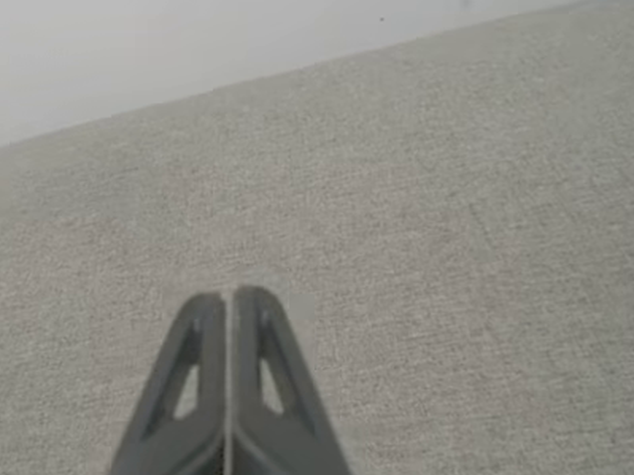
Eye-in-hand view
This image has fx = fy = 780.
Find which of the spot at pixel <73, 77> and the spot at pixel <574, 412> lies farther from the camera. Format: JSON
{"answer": "spot at pixel <73, 77>"}
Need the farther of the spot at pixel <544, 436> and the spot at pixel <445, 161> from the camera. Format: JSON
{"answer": "spot at pixel <445, 161>"}
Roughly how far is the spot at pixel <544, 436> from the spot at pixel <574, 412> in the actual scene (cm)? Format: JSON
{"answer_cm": 1.1}
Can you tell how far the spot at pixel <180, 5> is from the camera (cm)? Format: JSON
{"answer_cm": 60.4}
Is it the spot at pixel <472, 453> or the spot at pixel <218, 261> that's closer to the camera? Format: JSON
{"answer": "spot at pixel <472, 453>"}
